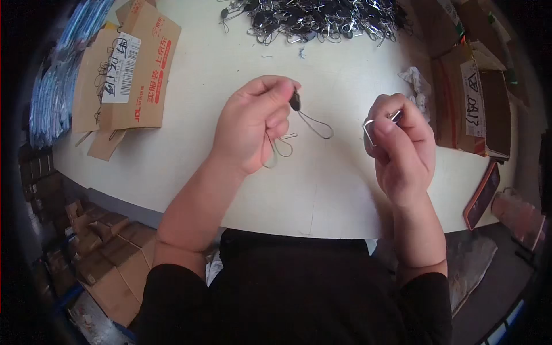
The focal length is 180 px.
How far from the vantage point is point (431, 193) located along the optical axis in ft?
0.72

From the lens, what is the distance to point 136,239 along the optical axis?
3.991 feet

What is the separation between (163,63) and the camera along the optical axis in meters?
0.20

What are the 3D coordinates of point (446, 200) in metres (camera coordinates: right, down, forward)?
(0.303, 0.050, 0.220)

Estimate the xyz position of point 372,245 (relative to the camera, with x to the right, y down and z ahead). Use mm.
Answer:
(241, 193, 412)

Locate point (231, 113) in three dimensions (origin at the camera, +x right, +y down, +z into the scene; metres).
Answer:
(-0.051, -0.058, 0.160)

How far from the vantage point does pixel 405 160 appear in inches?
4.11

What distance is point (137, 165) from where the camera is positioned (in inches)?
10.57

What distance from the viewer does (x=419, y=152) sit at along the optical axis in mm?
107

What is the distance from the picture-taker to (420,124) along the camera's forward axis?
0.10 metres

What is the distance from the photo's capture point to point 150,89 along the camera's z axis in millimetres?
198

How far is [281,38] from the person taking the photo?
20.4 cm
